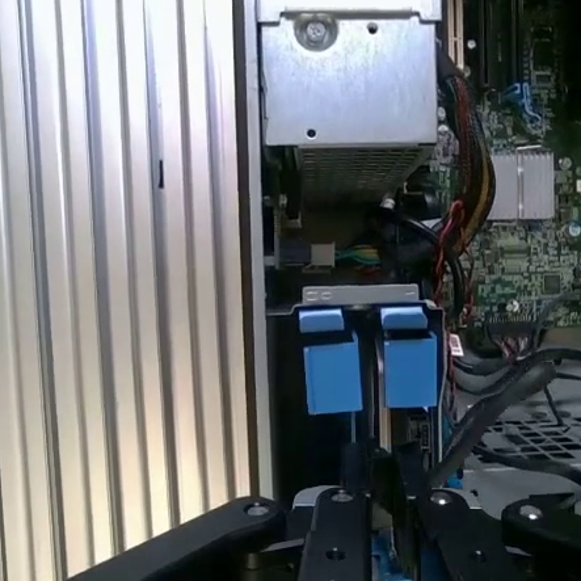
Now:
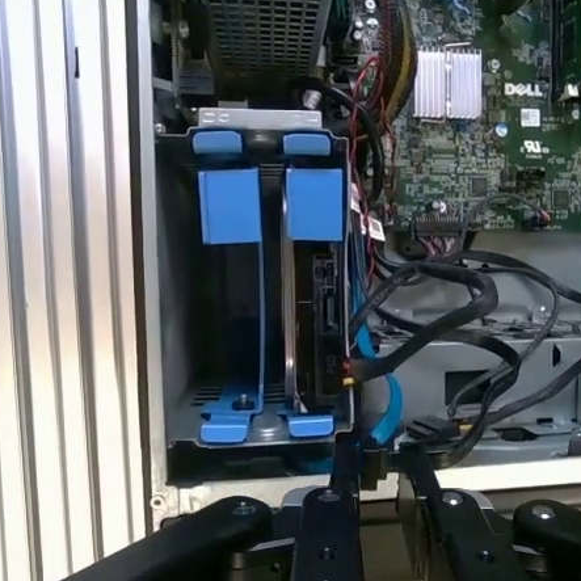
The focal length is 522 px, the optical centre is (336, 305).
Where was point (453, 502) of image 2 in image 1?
on the gripper
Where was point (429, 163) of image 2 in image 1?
[501, 263]
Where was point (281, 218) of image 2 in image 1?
[376, 377]
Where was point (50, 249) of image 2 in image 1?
[138, 353]
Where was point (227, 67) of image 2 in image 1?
[309, 195]
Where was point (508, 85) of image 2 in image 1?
[580, 182]
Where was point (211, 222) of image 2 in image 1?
[316, 393]
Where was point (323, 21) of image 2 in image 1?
[410, 172]
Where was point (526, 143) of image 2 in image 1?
out of view
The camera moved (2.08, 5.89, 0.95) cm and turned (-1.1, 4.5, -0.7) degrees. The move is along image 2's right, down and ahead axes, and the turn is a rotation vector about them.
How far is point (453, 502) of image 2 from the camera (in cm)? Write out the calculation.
In image 1: it moves with the camera, so can't triangulate
Depth ≈ 11.4 cm
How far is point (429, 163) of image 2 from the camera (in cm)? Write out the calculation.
In image 1: (501, 263)
Lens distortion: small
Corrected for the turn = (501, 263) rotated by (1.1, -4.5, 0.7) degrees = (458, 256)
Shift in y = 256 - 163 = 93 px
Pixels from centre = 256 - 305 = -49 px
Depth = (focal length × move down - pixels from centre × move ahead) / shift = (522 × 5.89 - (-49) × 0.95) / 93 = (3074.58 - (-46.55)) / 93 = 3121.13 / 93 = 33.6 cm
